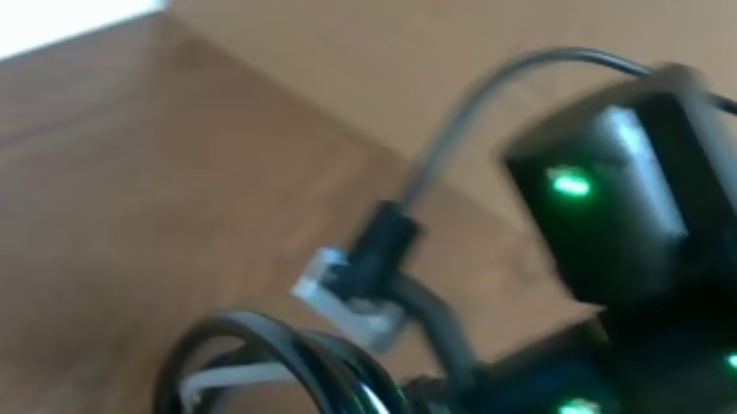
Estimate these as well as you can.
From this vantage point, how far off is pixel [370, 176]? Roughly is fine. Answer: 33 inches
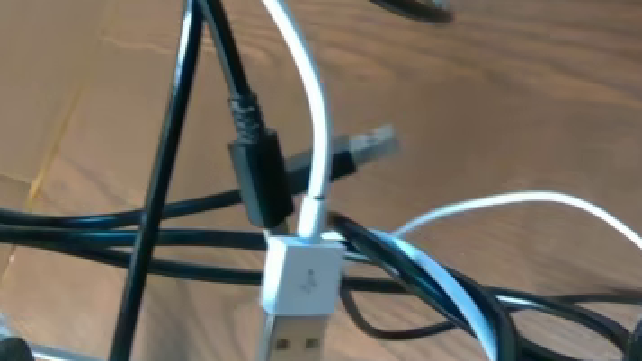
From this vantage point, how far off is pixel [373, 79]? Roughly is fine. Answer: 18 inches
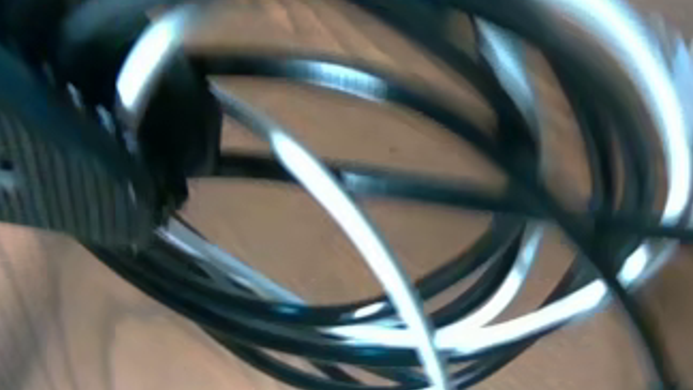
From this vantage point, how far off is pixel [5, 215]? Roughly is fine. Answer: 4 inches
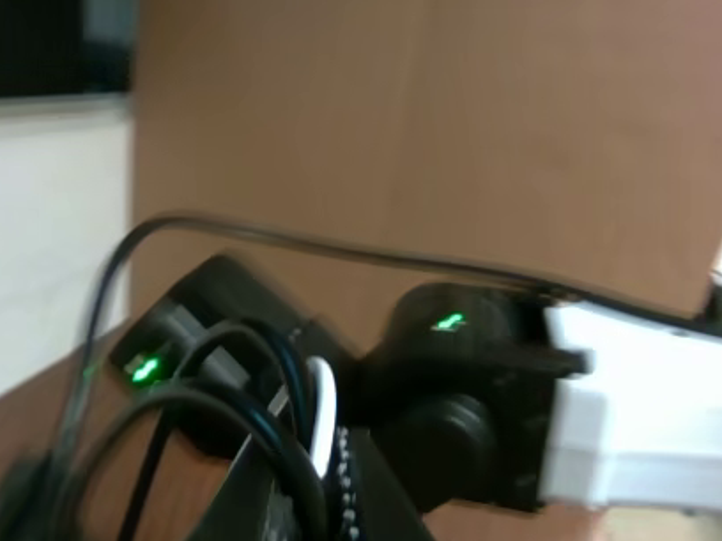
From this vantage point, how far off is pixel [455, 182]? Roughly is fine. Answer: 30 inches
